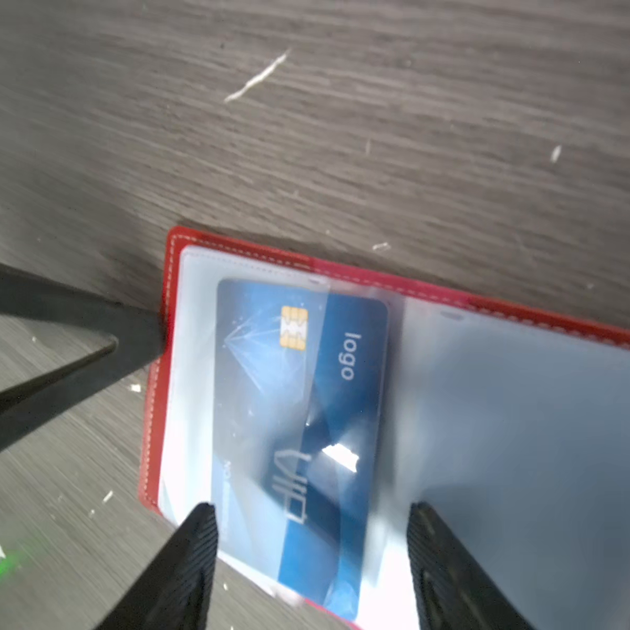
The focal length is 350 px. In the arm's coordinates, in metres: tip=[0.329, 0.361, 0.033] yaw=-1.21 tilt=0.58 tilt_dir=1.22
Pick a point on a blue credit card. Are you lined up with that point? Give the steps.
Blue credit card: pixel (300, 382)
Where the gripper would land: (331, 507)
Offset right in the picture ≈ -0.009 m
Offset up in the picture ≈ 0.032 m
Picture right, in the arm's axes = (cos(yaw), sin(yaw)) = (cos(-1.21), sin(-1.21)) = (0.353, -0.936)
Picture up, in the arm's axes = (-sin(yaw), cos(yaw)) = (0.936, 0.353)
Move = offset right × picture right + offset up × picture up = -0.009 × (0.353, -0.936) + 0.032 × (0.936, 0.353) = (0.027, 0.020) m
New position = tip + move = (0.329, 0.361) + (0.027, 0.020) = (0.356, 0.381) m
Distance to move = √(0.027² + 0.020²) = 0.034 m
Lined up (within 0.02 m)? 0.034 ≥ 0.02, so no
